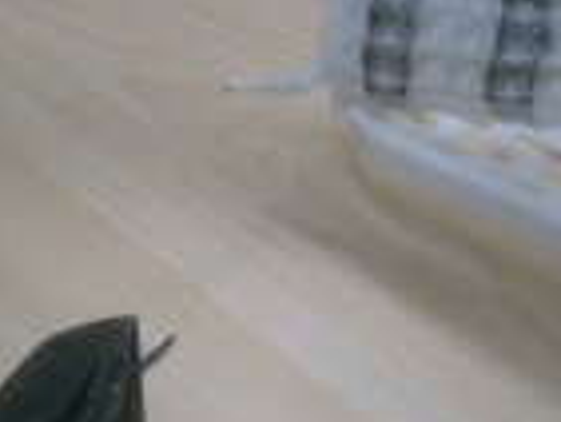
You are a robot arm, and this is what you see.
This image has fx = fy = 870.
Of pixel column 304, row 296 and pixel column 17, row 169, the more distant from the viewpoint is pixel column 17, row 169.
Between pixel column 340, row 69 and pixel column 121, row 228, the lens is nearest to pixel column 340, row 69.
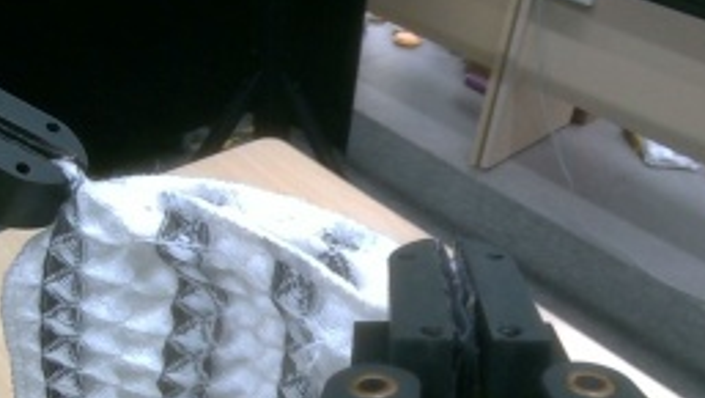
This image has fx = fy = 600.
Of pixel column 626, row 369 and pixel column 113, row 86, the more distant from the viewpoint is pixel column 113, row 86.
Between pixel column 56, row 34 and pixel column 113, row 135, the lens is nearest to pixel column 56, row 34.
